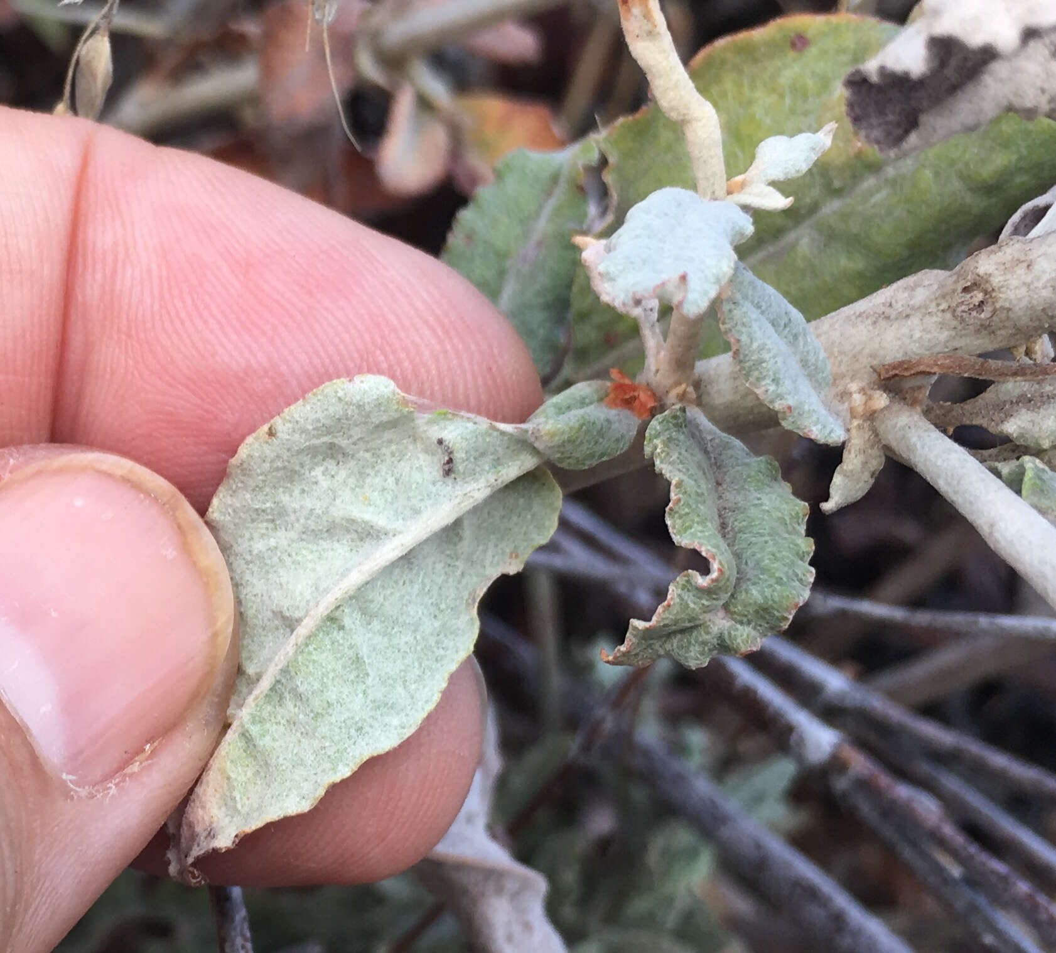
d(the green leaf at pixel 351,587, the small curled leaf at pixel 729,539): 2.1 cm
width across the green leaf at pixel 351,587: 1.6 cm
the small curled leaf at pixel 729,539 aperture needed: 0.7 cm
